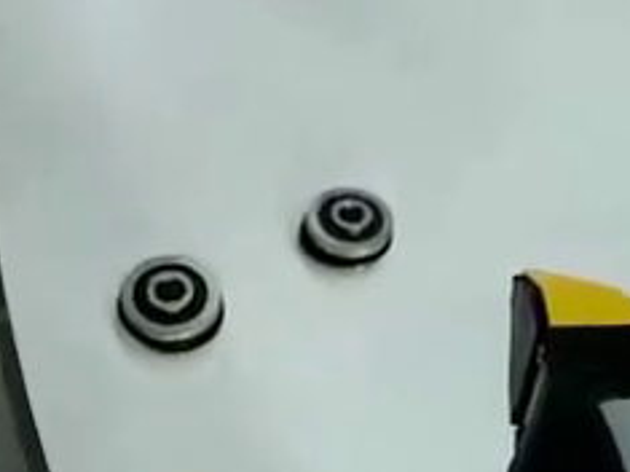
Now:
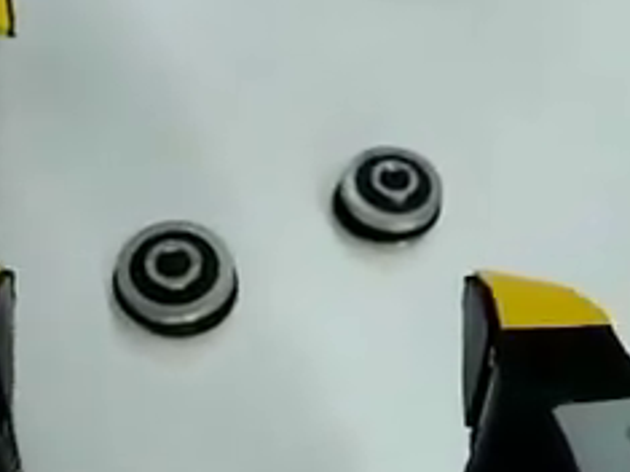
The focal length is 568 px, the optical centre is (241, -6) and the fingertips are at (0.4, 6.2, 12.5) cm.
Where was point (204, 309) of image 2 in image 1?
[197, 328]
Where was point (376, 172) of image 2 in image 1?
[335, 209]
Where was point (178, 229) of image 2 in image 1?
[172, 261]
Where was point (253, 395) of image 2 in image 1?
[239, 410]
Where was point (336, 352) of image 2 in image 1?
[309, 362]
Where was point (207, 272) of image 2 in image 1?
[198, 297]
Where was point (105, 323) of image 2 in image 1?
[112, 340]
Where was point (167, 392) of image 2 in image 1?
[169, 405]
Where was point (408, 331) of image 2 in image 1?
[372, 348]
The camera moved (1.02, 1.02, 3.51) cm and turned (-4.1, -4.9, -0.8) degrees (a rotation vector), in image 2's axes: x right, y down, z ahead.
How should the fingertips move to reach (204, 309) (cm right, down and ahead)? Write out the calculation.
Same point in image 1: (197, 328)
Lens distortion: too large to triangulate
Estimated depth ≈ 16.7 cm
Right of the camera ≈ -1.2 cm
Down from the camera ≈ 10.4 cm
From the fingertips = (right, down, depth) - fingertips = (-1.2, 10.4, 16.7) - (0.4, 6.2, 12.5) = (-1.6, 4.2, 4.2) cm
Between the fingers? no
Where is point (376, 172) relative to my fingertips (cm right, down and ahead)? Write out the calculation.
Same point in image 1: (335, 209)
Lens distortion: too large to triangulate
Estimated depth ≈ 21.3 cm
Right of the camera ≈ 5.4 cm
Down from the camera ≈ 7.1 cm
From the fingertips = (right, down, depth) - fingertips = (5.4, 7.1, 21.3) - (0.4, 6.2, 12.5) = (5.0, 0.9, 8.8) cm
Between the fingers? no
